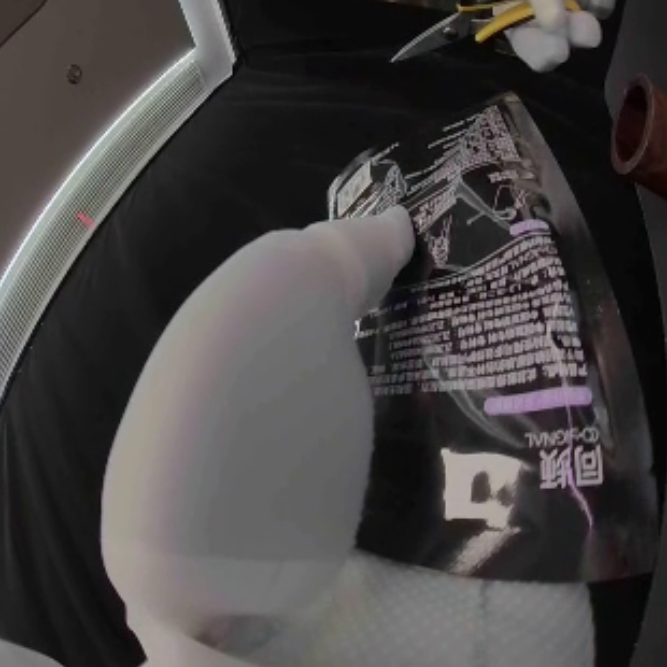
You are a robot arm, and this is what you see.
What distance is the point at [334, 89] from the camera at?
Estimated at 97.0 cm.

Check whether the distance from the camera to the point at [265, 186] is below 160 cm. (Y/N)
Y

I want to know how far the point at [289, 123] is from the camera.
Estimated at 93.6 cm.

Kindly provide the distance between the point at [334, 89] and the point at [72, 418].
That's roughly 128.6 cm.

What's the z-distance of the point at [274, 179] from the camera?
That's 83.7 cm.

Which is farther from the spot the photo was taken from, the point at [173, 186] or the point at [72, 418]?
The point at [173, 186], by depth.

